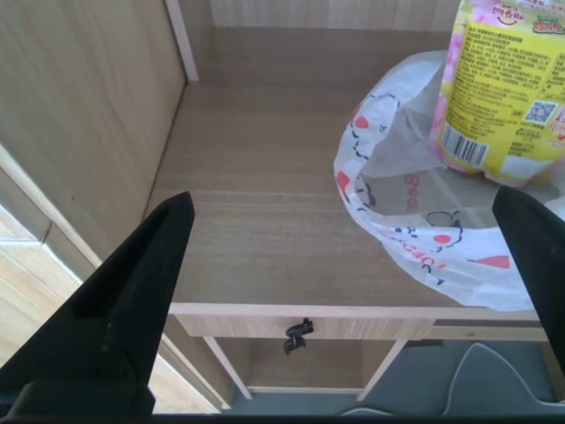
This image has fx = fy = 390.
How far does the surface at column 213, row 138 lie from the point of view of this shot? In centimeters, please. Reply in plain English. The range from the camera to the surface at column 213, row 138 is 49.5 centimeters.
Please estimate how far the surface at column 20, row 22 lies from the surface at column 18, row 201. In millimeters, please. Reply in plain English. distance from the surface at column 20, row 22 to the surface at column 18, row 201 is roughly 113 millimeters
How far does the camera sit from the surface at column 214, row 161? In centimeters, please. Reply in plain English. In camera coordinates, the surface at column 214, row 161 has a depth of 47.3 centimeters.
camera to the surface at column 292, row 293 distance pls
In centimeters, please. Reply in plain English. The distance from the camera to the surface at column 292, row 293 is 37.3 centimeters.
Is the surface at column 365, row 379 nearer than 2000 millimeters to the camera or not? Yep.
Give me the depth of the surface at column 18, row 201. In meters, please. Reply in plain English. The distance from the camera to the surface at column 18, row 201 is 0.265 meters.
